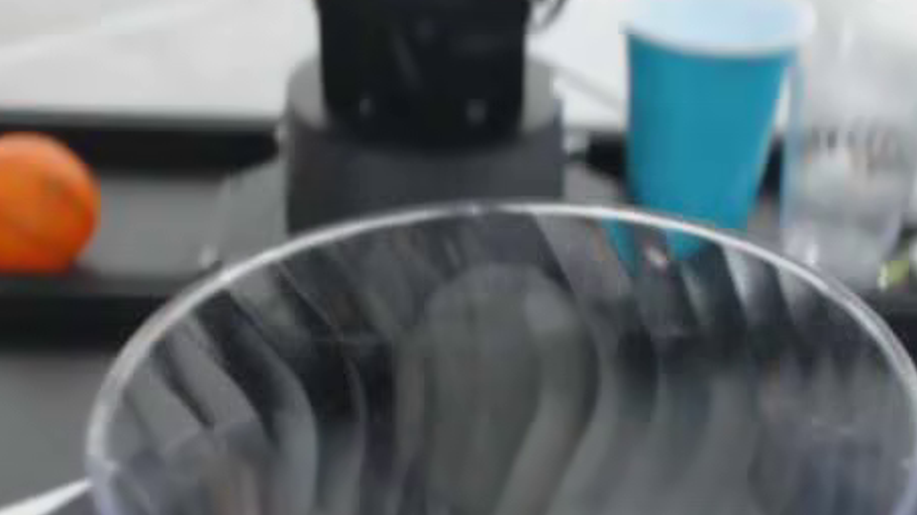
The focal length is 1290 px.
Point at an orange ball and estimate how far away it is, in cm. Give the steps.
Pixel: (25, 196)
Edges: (26, 134), (26, 271)
Size in pixels = 271 - 134 = 137 px
Real size: about 6.3 cm
Distance = focal length * real size / size in pixels = 1290 * 6.3 / 137 = 59.3 cm
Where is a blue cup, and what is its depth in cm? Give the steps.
Pixel: (711, 45)
Edges: (631, 78), (773, 115)
Size in pixels = sqrt((773 - 631)^2 + (115 - 78)^2) = 147 px
Real size: about 7.0 cm
Distance = focal length * real size / size in pixels = 1290 * 7.0 / 147 = 61.4 cm
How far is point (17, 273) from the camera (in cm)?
58.2
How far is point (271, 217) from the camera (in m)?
0.61
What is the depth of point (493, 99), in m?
0.53
